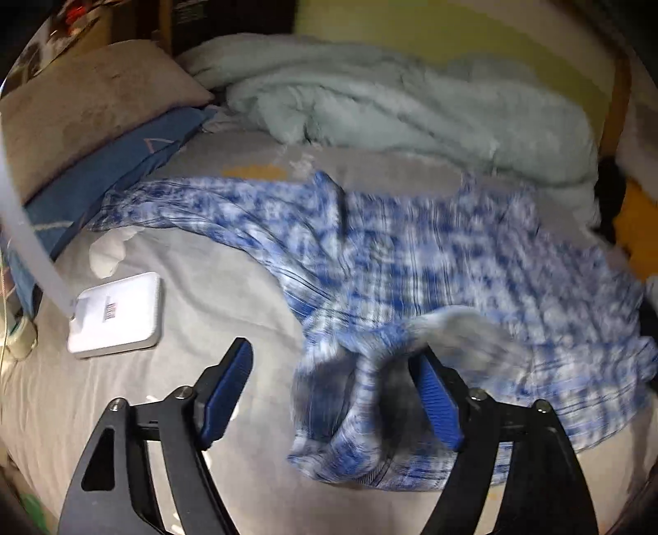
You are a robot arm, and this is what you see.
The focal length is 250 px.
> Could you figure out which of the surface at (x=137, y=316) and the bed near (x=206, y=268) is farther away?
the bed near (x=206, y=268)
> How far into the scene is the plaid shirt near (x=432, y=264), counting from the camera?
29.7 cm
> I'm checking: the surface at (x=304, y=228) further than 46 cm from the camera? Write 1 for yes and 0 for no.
0
> how far past the surface at (x=440, y=390) is the surface at (x=336, y=300), depth-wise
16.4 cm
> What's the depth to the surface at (x=375, y=259)?
29.3 cm
> Please tell me the depth of the surface at (x=116, y=230) as seen from the camera.
31.0 cm
> How far from the camera would you say the surface at (x=428, y=259) is?
30.3 cm
